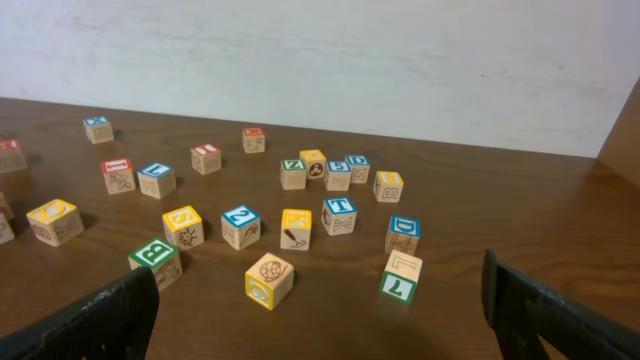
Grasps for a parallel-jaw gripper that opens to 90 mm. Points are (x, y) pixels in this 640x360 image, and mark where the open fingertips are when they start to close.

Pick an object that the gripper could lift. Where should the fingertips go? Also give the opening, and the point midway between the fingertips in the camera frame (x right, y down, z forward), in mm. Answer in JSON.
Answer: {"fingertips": [[100, 192], [140, 173]], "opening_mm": 53, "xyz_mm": [-240, 5, 395]}

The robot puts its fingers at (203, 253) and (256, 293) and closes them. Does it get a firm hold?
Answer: No

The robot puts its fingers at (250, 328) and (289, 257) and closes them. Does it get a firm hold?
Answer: Yes

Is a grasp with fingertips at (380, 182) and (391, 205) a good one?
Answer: Yes

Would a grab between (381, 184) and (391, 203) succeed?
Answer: Yes

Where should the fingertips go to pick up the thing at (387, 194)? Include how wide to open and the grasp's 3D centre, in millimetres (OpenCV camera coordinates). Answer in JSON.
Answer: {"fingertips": [[363, 195], [409, 194]], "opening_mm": 67, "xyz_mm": [94, 22, 434]}

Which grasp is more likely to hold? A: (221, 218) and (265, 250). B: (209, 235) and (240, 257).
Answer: A

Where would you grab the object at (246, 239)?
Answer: [[211, 235], [268, 227]]

